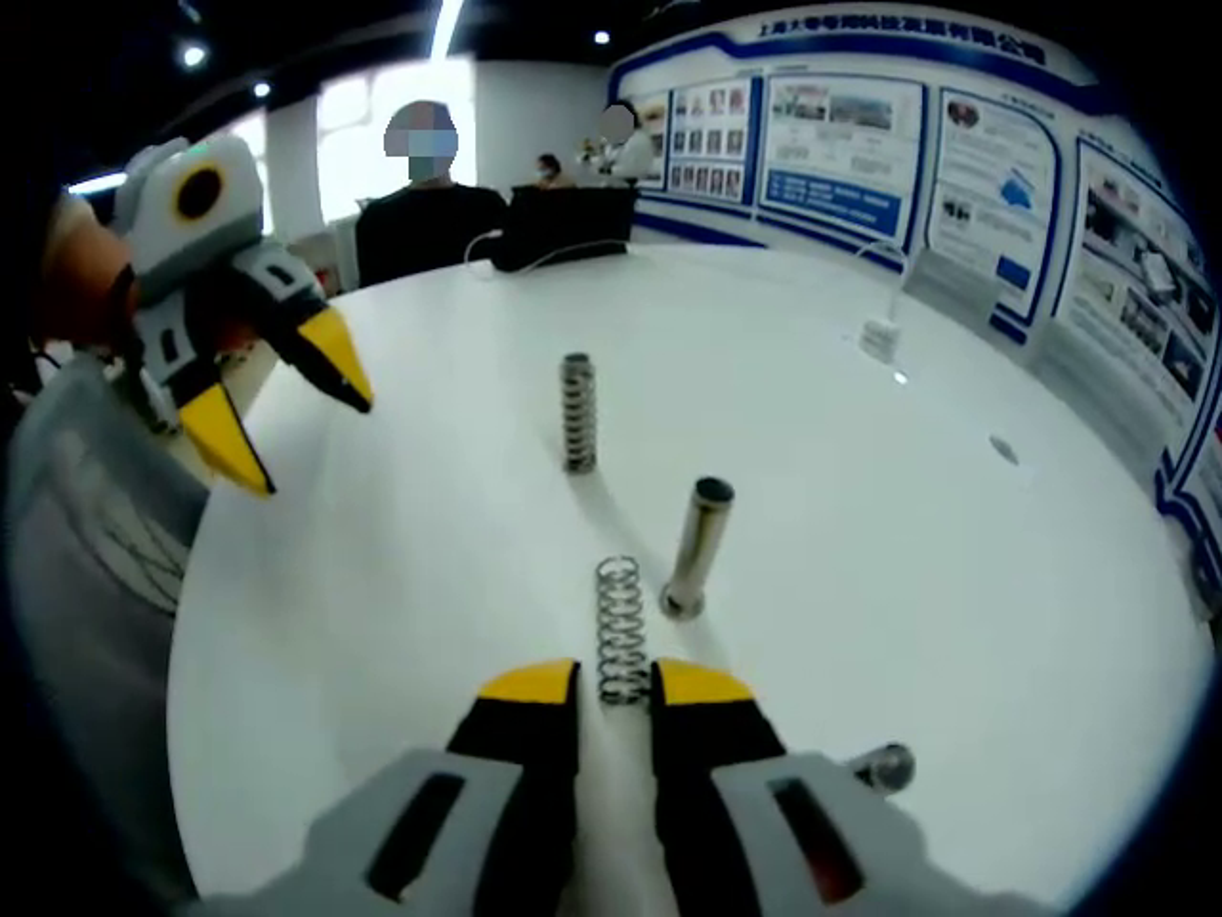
Operator: Give me the depth of the loose spring @ 615,623. Measure in centimeters. Number only.
Robot: 13.4
Operator: Could you tell me the width of the loose spring @ 615,623? Measure in centimeters. Number only.
Robot: 1.7
